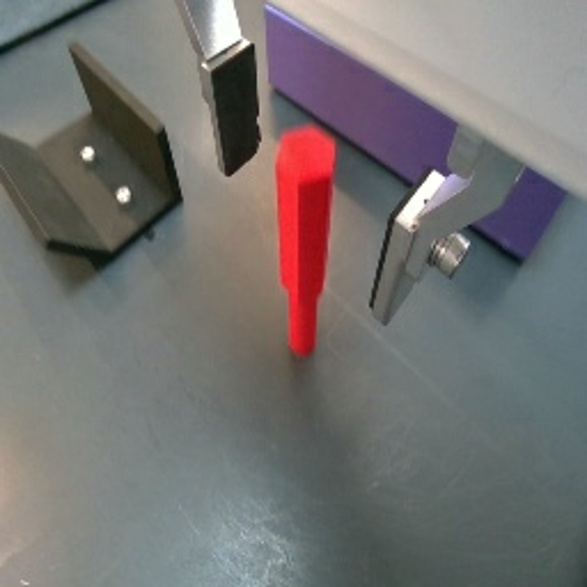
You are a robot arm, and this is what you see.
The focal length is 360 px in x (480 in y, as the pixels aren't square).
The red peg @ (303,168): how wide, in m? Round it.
The breadth of the red peg @ (303,168) is about 0.02 meters.
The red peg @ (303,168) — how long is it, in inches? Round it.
Tip to tip, the red peg @ (303,168) measures about 4 inches.
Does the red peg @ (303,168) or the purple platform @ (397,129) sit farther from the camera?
Out of the red peg @ (303,168) and the purple platform @ (397,129), the one further from the camera is the purple platform.
